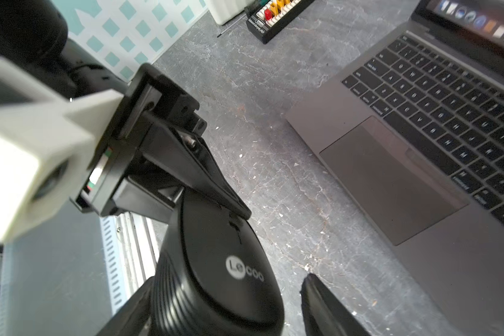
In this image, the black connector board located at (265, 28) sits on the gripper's right.
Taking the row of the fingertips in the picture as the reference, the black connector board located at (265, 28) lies above it.
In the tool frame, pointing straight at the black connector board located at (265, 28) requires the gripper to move up.
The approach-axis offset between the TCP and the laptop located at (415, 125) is 19.6cm.
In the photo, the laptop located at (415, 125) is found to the right of the gripper.
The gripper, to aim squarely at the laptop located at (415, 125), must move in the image up.
